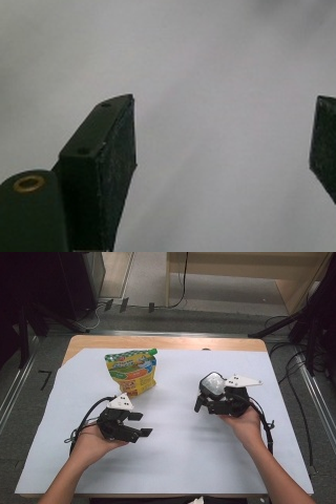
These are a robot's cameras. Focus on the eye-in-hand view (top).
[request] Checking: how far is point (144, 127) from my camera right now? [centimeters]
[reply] Looks like 18.3 cm.
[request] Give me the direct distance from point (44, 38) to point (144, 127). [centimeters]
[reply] About 7.8 cm.
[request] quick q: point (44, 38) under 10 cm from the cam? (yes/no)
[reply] no
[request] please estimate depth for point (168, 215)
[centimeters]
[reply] It's roughly 16.5 cm from the lens.
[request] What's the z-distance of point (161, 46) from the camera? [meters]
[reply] Roughly 0.206 m.
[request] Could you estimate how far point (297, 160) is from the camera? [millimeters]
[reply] About 187 mm.
